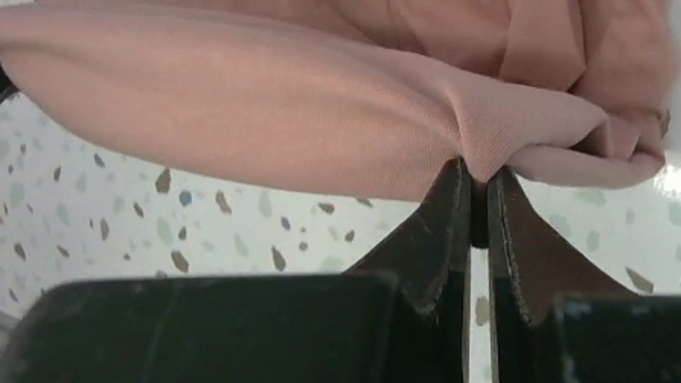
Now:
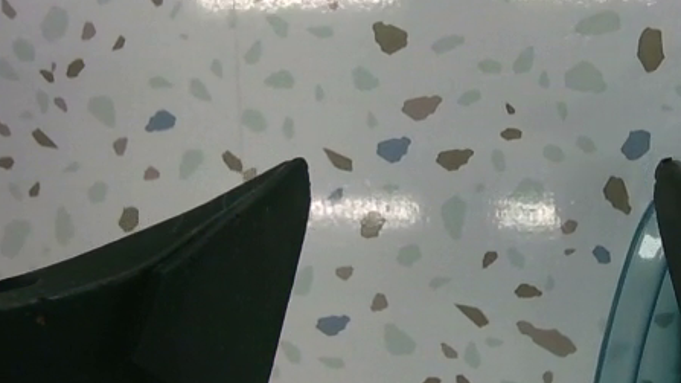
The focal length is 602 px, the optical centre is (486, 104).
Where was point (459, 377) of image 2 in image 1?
out of view
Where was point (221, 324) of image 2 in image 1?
on the gripper
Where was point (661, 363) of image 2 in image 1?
out of view
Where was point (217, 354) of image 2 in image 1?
on the gripper
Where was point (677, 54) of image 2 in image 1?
out of view
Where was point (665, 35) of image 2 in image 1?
out of view
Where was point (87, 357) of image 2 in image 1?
on the gripper
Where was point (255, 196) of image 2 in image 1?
on the gripper
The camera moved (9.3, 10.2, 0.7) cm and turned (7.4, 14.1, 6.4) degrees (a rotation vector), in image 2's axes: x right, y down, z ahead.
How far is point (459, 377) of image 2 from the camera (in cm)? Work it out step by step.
In image 1: out of view, so can't triangulate
Estimated depth ≈ 31.1 cm
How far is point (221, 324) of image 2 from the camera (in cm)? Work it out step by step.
In image 1: it moves with the camera, so can't triangulate
Estimated depth ≈ 10.0 cm
